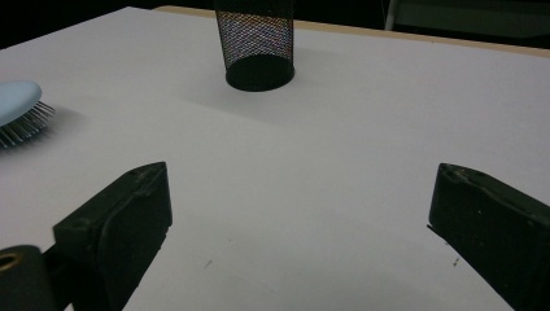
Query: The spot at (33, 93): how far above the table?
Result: 0.042m
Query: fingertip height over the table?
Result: 0.079m
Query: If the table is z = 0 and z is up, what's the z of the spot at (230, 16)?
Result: 0.078m
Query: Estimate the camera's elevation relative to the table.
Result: 0.161m
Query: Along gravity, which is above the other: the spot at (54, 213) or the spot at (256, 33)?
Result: The spot at (256, 33)
